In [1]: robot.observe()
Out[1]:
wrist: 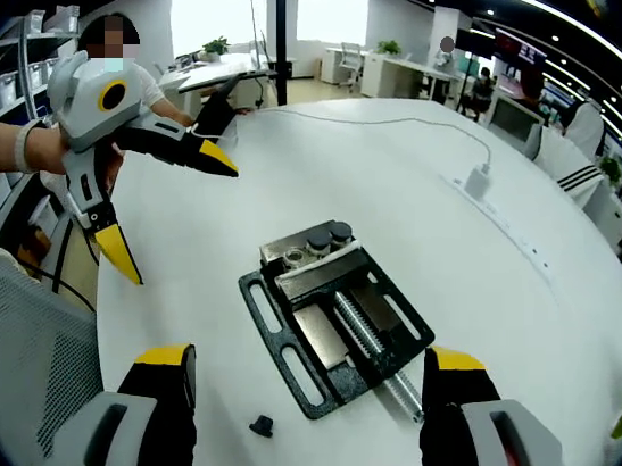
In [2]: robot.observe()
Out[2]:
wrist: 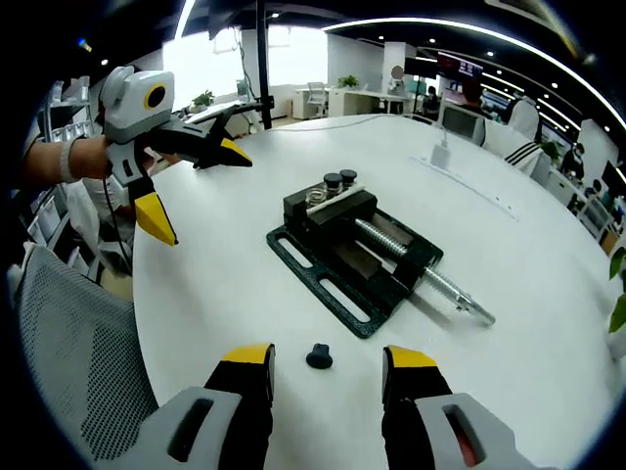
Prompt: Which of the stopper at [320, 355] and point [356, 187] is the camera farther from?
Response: point [356, 187]

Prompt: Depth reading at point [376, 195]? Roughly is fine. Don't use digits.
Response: two hundred ninety-seven millimetres

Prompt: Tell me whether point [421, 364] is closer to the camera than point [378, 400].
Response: yes

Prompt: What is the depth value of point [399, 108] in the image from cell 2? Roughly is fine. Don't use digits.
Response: three thousand one hundred forty-eight millimetres

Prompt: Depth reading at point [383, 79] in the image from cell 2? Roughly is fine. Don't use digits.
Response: three thousand four hundred forty-two millimetres

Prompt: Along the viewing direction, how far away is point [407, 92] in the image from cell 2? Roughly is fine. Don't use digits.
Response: two thousand nine hundred six millimetres

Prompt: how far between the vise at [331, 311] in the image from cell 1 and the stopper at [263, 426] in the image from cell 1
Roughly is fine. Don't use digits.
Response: one hundred eleven millimetres

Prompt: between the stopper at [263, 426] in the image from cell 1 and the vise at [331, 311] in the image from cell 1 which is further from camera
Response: the vise

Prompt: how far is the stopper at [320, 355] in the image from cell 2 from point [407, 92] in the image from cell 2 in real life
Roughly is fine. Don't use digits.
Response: four thousand four hundred twenty-three millimetres

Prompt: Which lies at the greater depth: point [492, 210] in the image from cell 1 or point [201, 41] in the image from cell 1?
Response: point [201, 41] in the image from cell 1

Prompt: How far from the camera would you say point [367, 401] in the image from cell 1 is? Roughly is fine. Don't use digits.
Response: one hundred fifty-nine millimetres

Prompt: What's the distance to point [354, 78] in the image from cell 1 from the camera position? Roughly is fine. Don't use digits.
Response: three thousand five hundred one millimetres

